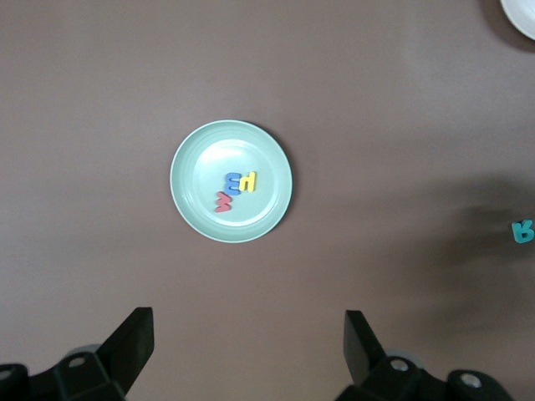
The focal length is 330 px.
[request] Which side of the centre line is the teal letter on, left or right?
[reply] right
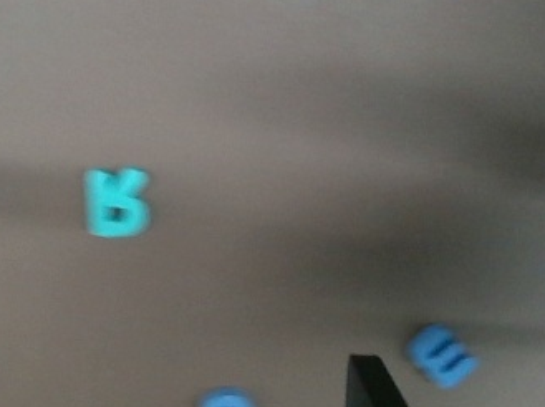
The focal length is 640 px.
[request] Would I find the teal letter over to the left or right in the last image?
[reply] left
